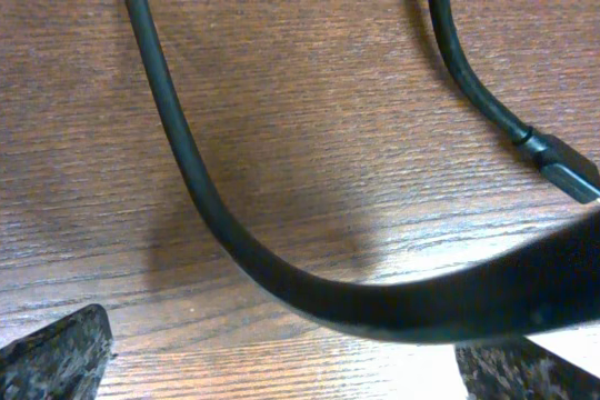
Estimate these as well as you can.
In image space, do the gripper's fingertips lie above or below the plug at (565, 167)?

below

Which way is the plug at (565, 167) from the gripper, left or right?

right

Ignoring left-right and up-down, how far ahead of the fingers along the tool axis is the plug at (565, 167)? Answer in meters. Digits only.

0.04

